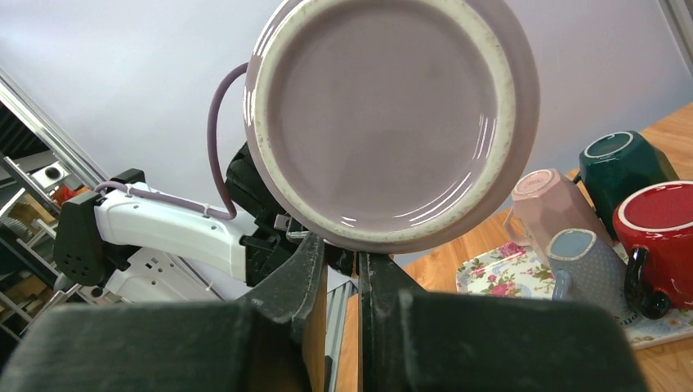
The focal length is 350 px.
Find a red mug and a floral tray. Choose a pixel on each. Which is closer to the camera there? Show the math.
Red mug: at (653, 216), depth ≈ 30.9 cm
Floral tray: at (506, 273), depth ≈ 49.4 cm
Compare the depths: 30.9 < 49.4
Answer: red mug
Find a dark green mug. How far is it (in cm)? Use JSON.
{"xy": [624, 165], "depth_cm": 36.3}
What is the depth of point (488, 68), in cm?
9.2
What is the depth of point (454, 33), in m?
0.09
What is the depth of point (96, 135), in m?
0.73
